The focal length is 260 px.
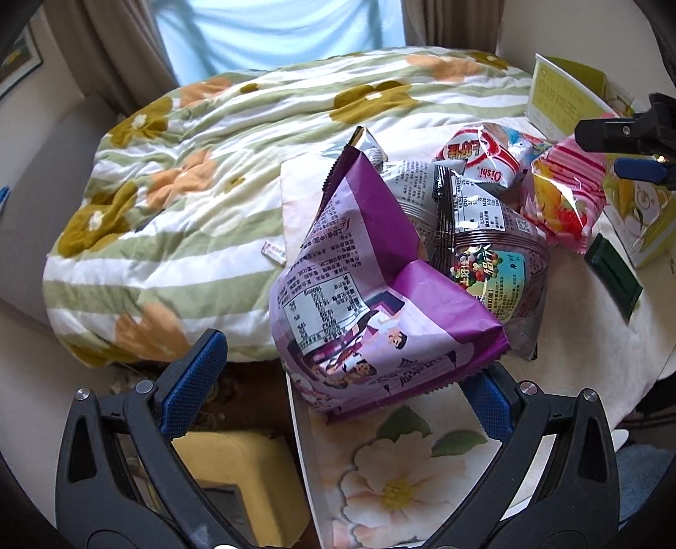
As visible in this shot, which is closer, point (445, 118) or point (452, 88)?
point (445, 118)

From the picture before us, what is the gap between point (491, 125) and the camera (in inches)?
8.24

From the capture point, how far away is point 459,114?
597 millimetres

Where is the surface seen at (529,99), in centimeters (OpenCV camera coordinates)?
(31.8, -26.6, 27.8)

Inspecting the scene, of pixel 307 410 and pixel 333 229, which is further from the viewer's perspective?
pixel 307 410

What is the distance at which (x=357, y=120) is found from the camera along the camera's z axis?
63.0 cm

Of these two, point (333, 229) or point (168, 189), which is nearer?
point (333, 229)

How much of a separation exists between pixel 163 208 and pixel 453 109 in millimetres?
885

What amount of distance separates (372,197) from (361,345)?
7.2 cm

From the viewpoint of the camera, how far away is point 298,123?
687mm

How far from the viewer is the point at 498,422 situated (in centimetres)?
6.2

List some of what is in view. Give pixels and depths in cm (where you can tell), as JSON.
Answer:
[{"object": "red-and-white bag", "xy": [490, 156], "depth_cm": 18.5}, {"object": "dark green flat packet", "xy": [613, 275]}, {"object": "cream floral table cover", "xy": [393, 477], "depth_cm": 14.1}, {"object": "yellow block", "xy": [249, 477]}, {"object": "purple bag", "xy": [359, 296], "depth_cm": 11.9}, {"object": "pink bag", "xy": [566, 199]}]

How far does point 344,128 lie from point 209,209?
15.89 inches

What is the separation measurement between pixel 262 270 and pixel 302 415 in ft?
1.216

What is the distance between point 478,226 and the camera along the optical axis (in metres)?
0.145

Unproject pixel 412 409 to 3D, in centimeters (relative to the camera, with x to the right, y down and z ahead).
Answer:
(5.7, 11.3, 16.7)

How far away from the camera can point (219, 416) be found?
725 mm

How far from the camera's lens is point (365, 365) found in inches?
3.80
